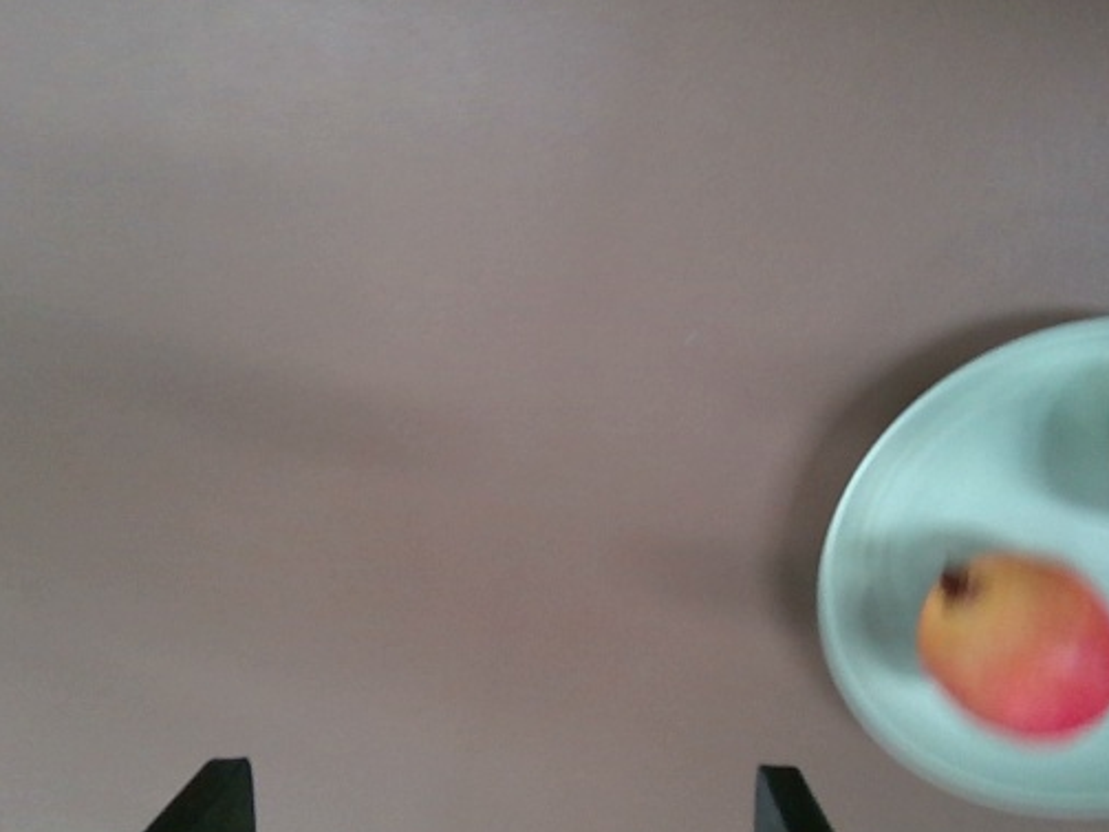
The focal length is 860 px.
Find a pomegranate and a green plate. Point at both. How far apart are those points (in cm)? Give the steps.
Pomegranate: at (1024, 647), depth ≈ 33.3 cm
Green plate: at (860, 605), depth ≈ 39.6 cm
Offset across the image ≈ 4.4 cm
Depth offset = 39.6 − 33.3 = 6.3 cm
Distance = √(offset across the image² + depth offset²) = √(4.4² + 6.3²) = 7.7 cm
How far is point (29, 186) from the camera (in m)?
0.402
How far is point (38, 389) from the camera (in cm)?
43.5
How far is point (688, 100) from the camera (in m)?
0.349
